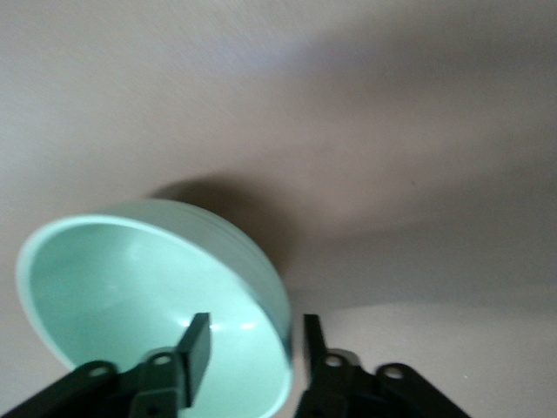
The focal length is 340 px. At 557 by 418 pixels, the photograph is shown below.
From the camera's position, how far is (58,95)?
17.0cm

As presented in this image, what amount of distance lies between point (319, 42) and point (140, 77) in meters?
0.084

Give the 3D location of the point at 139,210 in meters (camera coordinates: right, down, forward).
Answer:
(-0.058, 0.000, 0.138)

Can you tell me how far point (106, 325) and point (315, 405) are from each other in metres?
0.144

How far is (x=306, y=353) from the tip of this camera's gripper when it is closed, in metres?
0.040

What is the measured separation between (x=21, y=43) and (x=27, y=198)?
9.5 centimetres

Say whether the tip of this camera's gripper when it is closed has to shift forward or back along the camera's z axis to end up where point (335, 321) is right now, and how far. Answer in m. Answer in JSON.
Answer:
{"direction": "forward", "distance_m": 0.033}

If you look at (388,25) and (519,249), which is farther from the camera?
(519,249)

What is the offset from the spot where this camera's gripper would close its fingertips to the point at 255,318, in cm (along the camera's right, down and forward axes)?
(-0.4, 0.3, 3.2)

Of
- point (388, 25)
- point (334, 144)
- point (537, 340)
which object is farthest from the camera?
point (537, 340)

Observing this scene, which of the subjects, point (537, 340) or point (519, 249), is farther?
point (537, 340)

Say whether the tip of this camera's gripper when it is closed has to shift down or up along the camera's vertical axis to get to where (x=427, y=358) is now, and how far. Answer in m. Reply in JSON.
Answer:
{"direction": "down", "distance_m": 0.026}

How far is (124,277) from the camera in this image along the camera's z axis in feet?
0.627

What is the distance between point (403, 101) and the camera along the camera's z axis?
135 millimetres

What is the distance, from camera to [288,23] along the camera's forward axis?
0.131 metres

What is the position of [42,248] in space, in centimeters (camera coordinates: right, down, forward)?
(-10.7, 1.7, 14.9)

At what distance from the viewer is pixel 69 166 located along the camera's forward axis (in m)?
0.190

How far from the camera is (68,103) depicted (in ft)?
0.561

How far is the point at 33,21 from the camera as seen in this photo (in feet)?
0.509

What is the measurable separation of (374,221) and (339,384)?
0.266ft

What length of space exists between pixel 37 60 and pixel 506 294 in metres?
0.257

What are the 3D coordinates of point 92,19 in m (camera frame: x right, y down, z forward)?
(-0.084, -0.085, 0.148)

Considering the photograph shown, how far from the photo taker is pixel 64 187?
0.198 metres

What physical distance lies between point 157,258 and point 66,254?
4.5 centimetres

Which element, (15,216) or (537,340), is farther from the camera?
(15,216)

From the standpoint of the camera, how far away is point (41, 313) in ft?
0.523

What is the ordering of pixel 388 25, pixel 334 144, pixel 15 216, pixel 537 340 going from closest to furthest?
1. pixel 388 25
2. pixel 334 144
3. pixel 537 340
4. pixel 15 216
